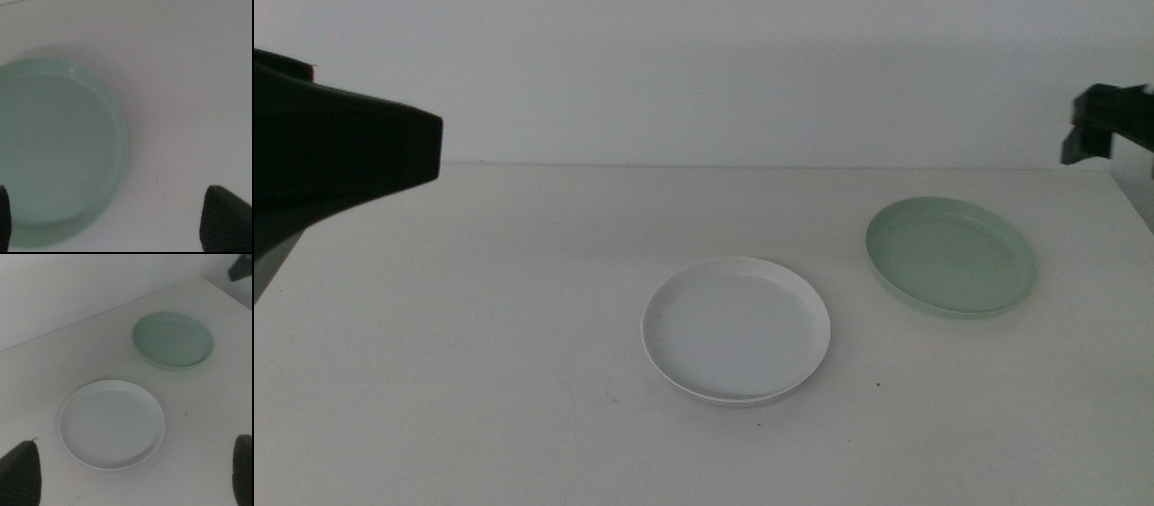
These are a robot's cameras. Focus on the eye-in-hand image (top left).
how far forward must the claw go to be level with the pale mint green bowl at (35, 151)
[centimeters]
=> Only counting the approach direction, the pale mint green bowl at (35, 151) is forward of the fingertip plane by 18.8 cm.
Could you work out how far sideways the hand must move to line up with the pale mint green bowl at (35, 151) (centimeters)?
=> The left/right displacement of the pale mint green bowl at (35, 151) relative to the tool tip is 5.8 cm left.
